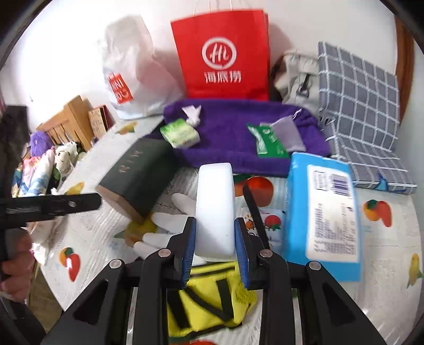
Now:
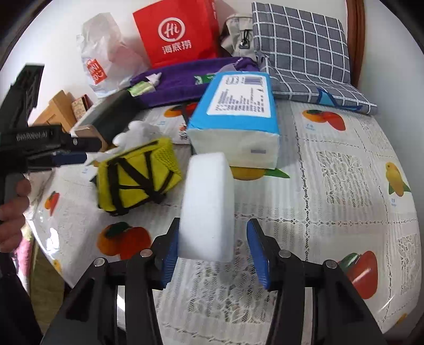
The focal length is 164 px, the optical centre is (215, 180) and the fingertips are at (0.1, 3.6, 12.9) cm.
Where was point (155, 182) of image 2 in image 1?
[235, 316]
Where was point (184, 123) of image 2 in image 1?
[249, 216]
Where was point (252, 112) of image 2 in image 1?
[346, 254]
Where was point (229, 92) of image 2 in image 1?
[323, 212]
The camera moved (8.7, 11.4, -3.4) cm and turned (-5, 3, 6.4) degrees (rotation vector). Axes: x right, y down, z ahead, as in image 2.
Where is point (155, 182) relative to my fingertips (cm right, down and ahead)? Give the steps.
Match in image 1: (235, 316)
Lens distortion: too large to triangulate
Depth ≈ 16.2 cm
Right of the camera ≈ -6.2 cm
Down from the camera ≈ 0.2 cm
From the fingertips = (right, down, depth) - fingertips = (-6.2, 0.2, 16.2) - (0.1, 3.6, 12.9) = (-6.3, -3.4, 3.3) cm
Between the fingers? no
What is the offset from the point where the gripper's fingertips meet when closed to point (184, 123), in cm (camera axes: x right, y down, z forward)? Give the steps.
Match in image 1: (249, 216)
Lens distortion: small
With the camera's turn undone = (249, 216) rotated by (5, -3, -6.4) degrees = (243, 198)
Parallax in y = 198 - 123 = 75 px
Pixels from centre = 198 - 180 = 18 px
Depth = (focal length × move down - pixels from centre × move ahead) / parallax = (164 × 11.4 - 18 × (-3.4)) / 75 = (1869.6 - (-61.2)) / 75 = 1930.8 / 75 = 25.7 cm
Right of the camera ≈ -5.2 cm
Down from the camera ≈ -9.5 cm
From the fingertips = (right, down, depth) - fingertips = (-5.2, -9.5, 25.7) - (0.1, 3.6, 12.9) = (-5.3, -13.1, 12.8) cm
Between the fingers? no
